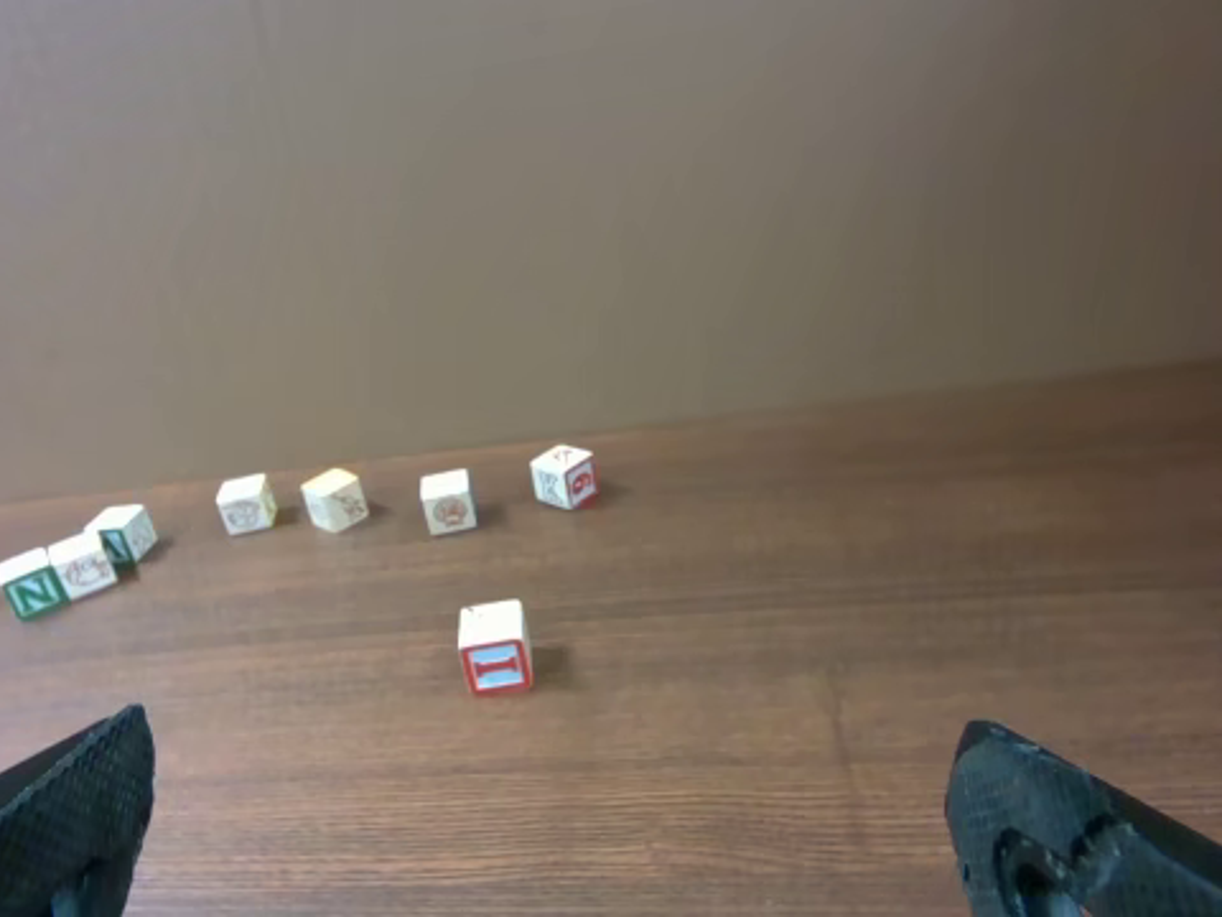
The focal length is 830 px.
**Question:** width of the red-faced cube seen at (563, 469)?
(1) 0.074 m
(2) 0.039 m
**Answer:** 2

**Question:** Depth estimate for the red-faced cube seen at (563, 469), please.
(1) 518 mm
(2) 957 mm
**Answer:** 1

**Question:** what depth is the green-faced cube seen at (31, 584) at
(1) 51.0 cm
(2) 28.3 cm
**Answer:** 1

